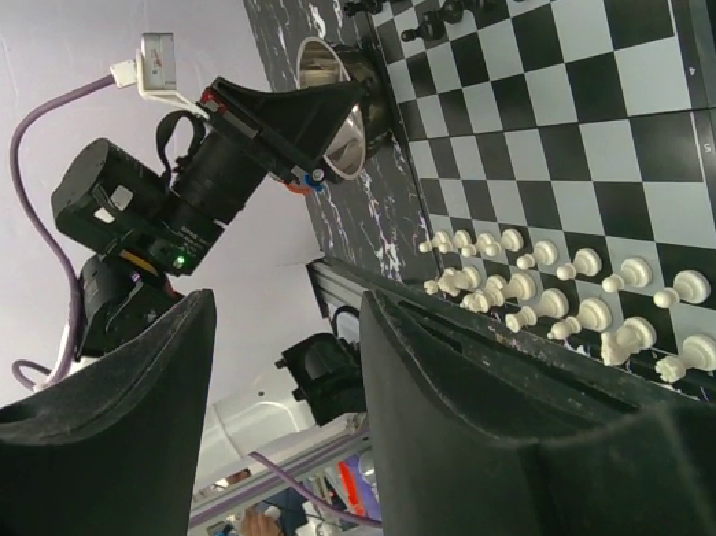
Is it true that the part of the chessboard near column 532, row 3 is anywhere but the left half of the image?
yes
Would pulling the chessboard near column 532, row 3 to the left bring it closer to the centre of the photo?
yes
